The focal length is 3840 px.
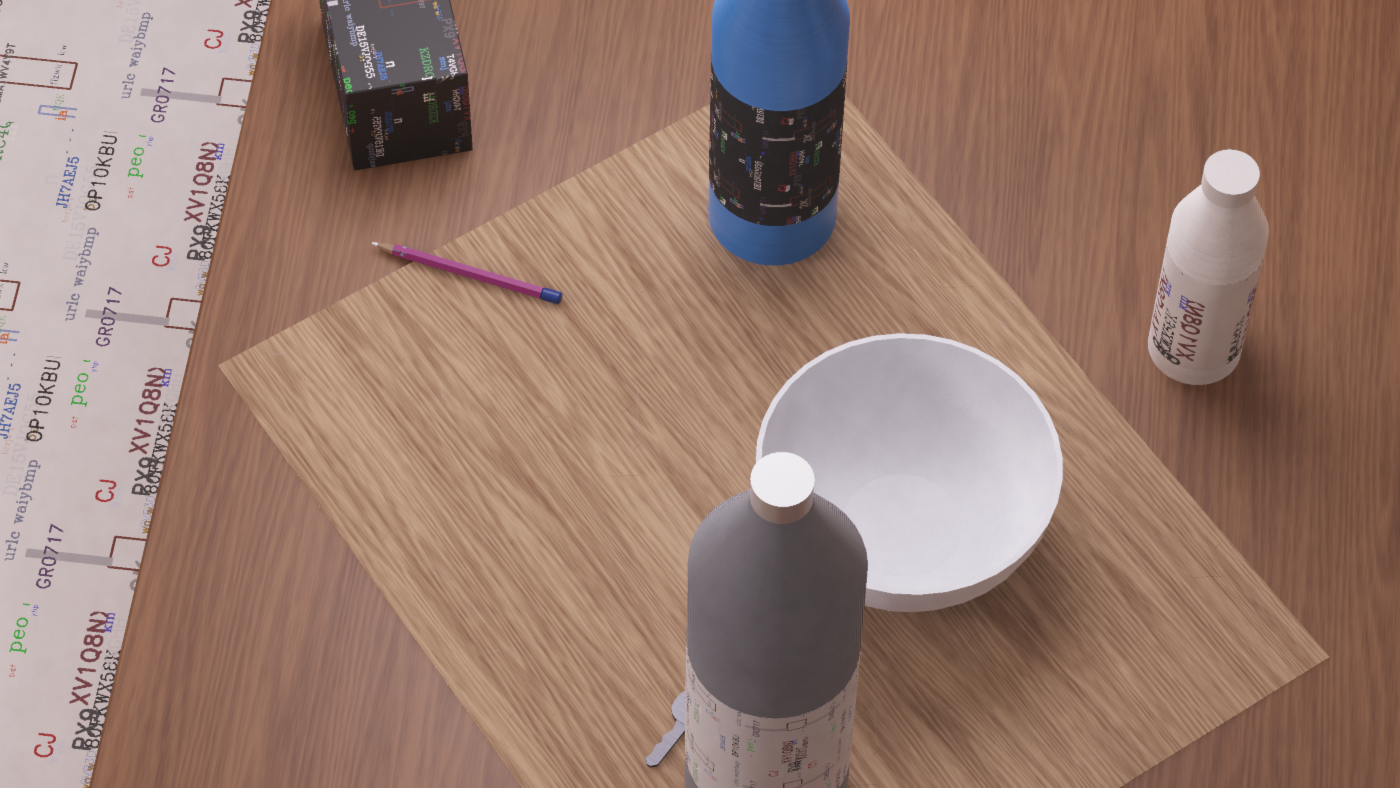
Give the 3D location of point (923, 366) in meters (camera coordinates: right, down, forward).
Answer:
(0.125, -0.015, 2.153)

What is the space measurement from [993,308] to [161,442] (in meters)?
0.88

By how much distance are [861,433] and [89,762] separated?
2.683ft

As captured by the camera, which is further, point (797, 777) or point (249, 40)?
point (249, 40)

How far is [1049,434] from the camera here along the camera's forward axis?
2108 millimetres

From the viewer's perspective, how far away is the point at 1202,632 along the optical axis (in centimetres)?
212.0

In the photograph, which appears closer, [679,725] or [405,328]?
[679,725]

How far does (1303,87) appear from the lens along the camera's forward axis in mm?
2327

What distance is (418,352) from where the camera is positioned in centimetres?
221.5

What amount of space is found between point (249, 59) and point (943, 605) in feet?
3.92

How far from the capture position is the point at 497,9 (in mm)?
2353

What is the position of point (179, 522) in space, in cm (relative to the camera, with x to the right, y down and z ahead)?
(-29.2, 7.2, 215.3)

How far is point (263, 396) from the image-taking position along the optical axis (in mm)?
2198

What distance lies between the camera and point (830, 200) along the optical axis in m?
2.23

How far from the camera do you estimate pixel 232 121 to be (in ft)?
10.03

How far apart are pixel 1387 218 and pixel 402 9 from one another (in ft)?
1.95
